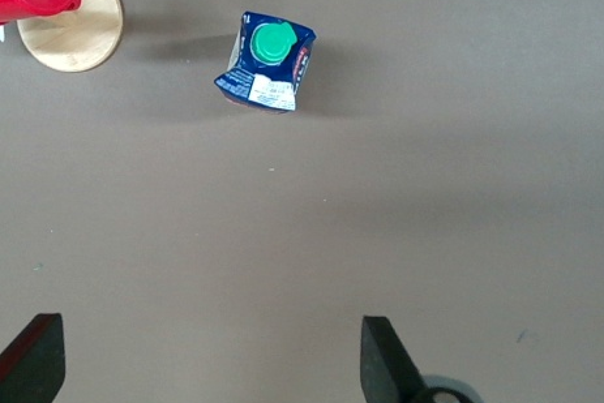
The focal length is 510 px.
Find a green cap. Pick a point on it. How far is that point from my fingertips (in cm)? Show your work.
Where the fingertips would meet: pixel (212, 346), depth ≈ 16.4 cm
Green cap: pixel (273, 39), depth ≈ 40.5 cm
Ahead = object depth − fingertip depth = 40.5 − 16.4 = 24.1 cm
Right of the fingertips ≈ 3.4 cm
Down from the fingertips ≈ -15.5 cm
Distance = √(ahead² + right² + down²) = √(24.1² + 3.4² + (-15.5)²) = 28.9 cm
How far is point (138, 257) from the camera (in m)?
0.643
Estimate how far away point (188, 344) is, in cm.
66.0
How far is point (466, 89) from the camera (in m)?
0.602
